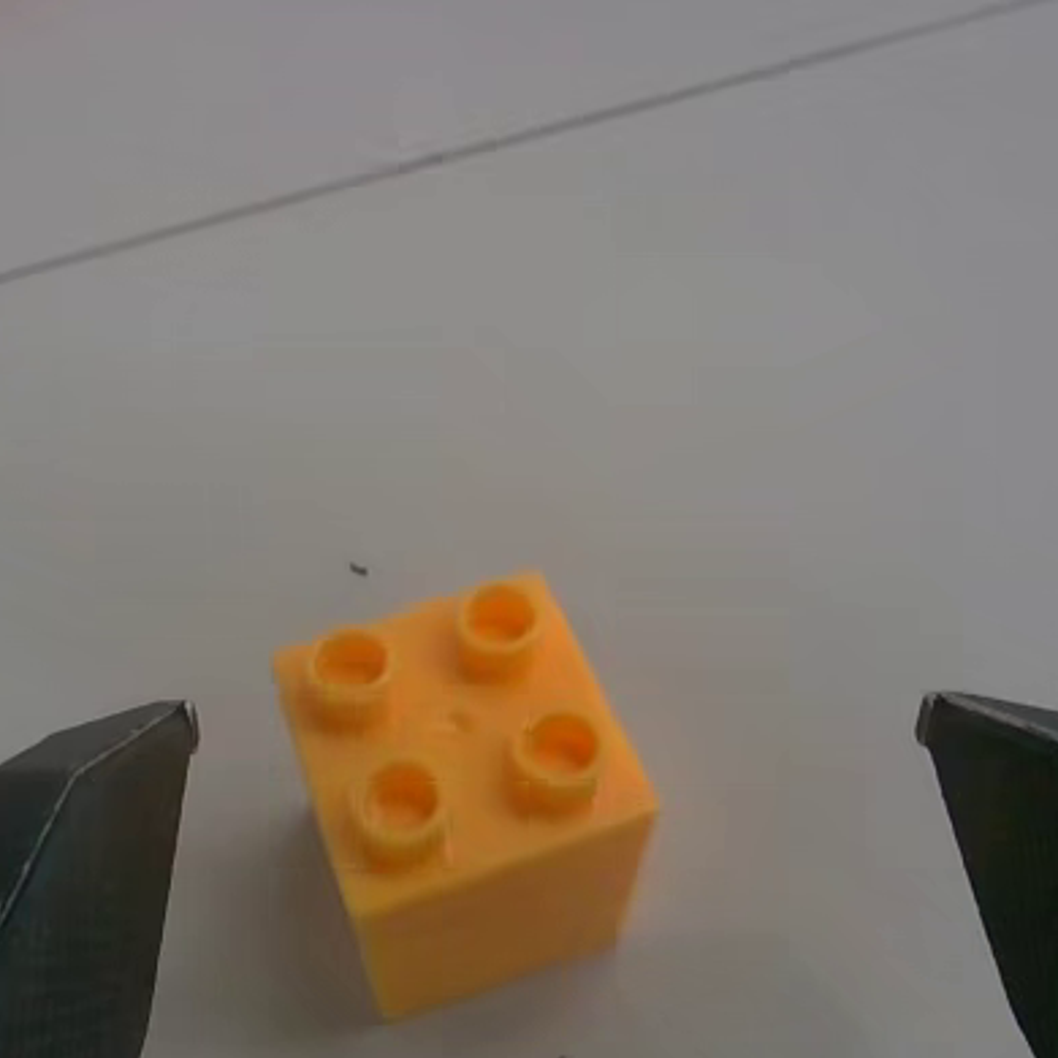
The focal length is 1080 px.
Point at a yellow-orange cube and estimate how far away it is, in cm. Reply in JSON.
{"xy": [481, 798], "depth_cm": 9.9}
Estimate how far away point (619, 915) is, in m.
0.111
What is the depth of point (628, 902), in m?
0.109
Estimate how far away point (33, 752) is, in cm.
8.0
